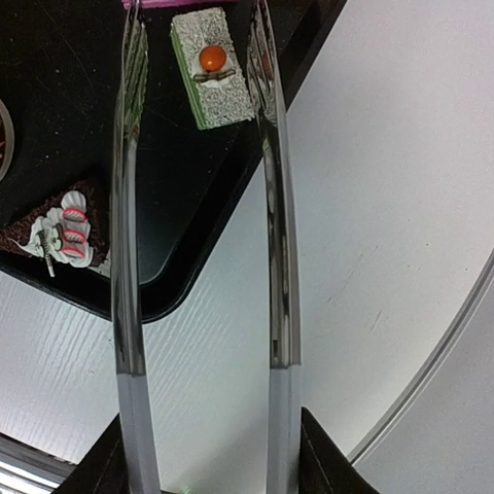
Input: The chocolate slice seen at (x=59, y=235) would end up on which side, left or right, if the picture were turned through 360°?
Output: left
Input: If this photo were flipped left to right, which half would the chocolate slice seen at (x=59, y=235) appear in, left or right?
Output: right
